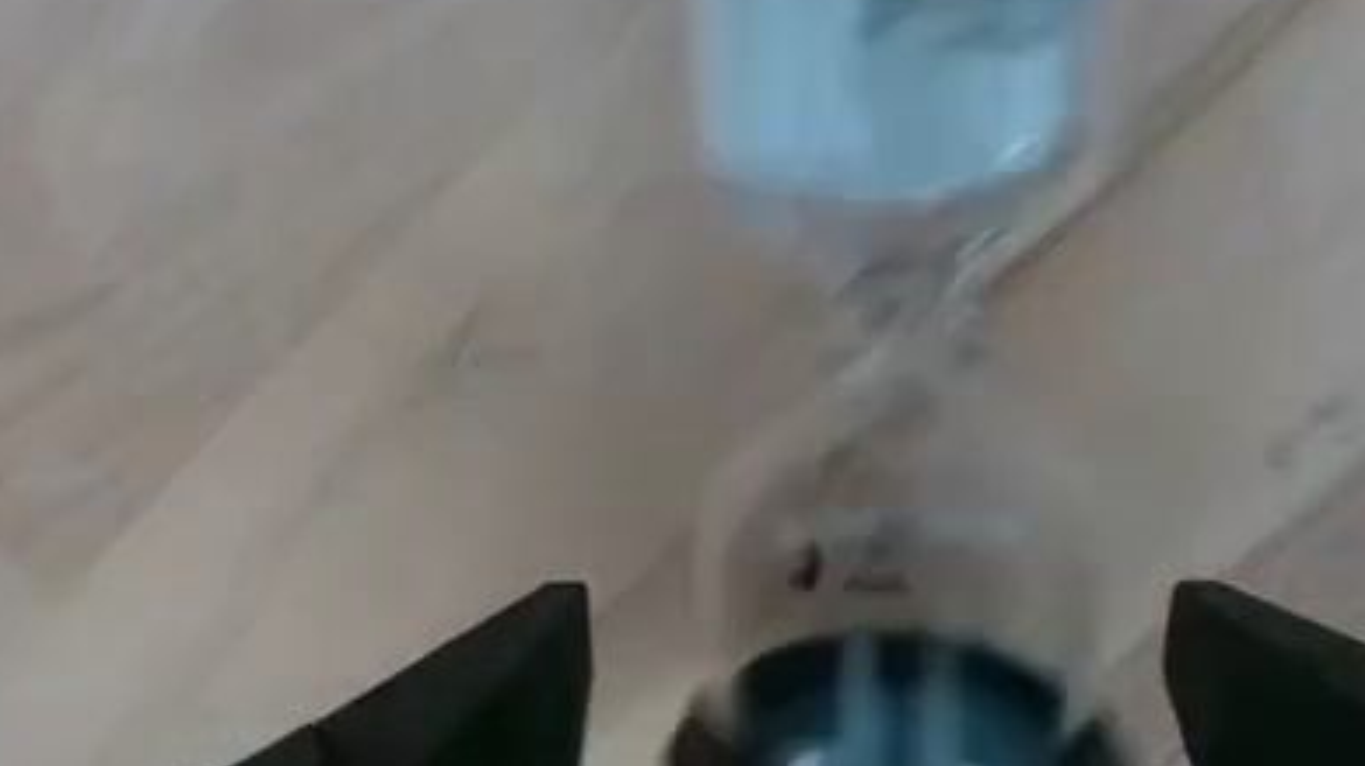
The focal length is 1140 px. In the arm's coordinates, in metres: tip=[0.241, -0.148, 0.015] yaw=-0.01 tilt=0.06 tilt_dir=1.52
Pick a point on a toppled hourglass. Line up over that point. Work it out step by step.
Toppled hourglass: at (897, 376)
Where the gripper would land: (873, 618)
Gap right in the picture ≈ 0.004 m
Gap up in the picture ≈ 0.020 m
Picture right, in the arm's axes = (cos(yaw), sin(yaw)) = (cos(-0.01), sin(-0.01)) = (1.000, -0.010)
Picture up, in the arm's axes = (-sin(yaw), cos(yaw)) = (0.010, 1.000)
Move = gap right · picture right + gap up · picture up = 0.004 · (1.000, -0.010) + 0.020 · (0.010, 1.000) = (0.004, 0.020) m
Target = tip + move = (0.241, -0.148) + (0.004, 0.020) = (0.245, -0.128) m
Distance to move = √(0.004² + 0.020²) = 0.02040 m
Lined up already (within 0.02 m)? 0.02040 ≥ 0.02, so no
